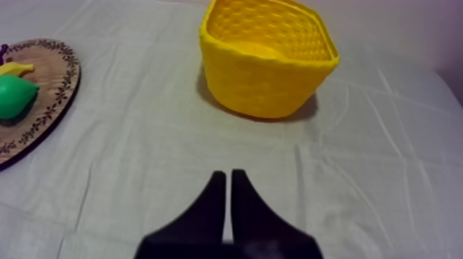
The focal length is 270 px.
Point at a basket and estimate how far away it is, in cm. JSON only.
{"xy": [265, 61], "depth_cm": 28.0}
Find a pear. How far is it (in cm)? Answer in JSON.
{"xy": [15, 96], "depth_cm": 26.1}
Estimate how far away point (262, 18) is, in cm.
45.2
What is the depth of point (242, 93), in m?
0.33
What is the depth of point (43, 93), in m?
0.32
